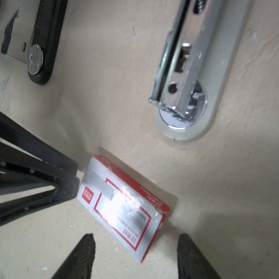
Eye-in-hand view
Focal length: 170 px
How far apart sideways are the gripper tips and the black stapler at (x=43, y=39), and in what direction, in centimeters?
9.1cm to the left.
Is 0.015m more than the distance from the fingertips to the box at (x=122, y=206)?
No.
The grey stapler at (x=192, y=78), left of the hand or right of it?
Right.
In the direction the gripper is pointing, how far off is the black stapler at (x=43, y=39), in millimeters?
About 140mm.
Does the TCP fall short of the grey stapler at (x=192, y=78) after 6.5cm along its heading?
No.
